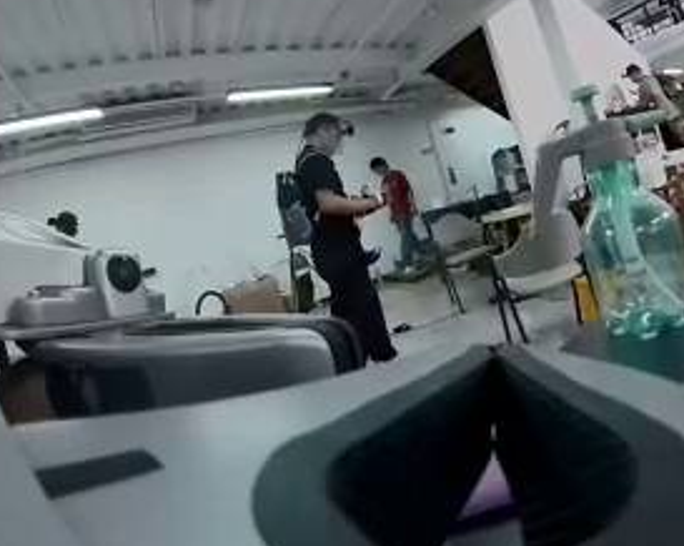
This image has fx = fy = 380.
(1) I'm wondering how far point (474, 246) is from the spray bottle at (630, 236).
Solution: Best guess: 10.9 feet.
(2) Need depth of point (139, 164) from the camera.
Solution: 15.6 feet, roughly.
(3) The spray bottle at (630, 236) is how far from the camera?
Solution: I'd say 1.2 feet.
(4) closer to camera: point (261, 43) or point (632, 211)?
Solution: Point (632, 211), it seems.
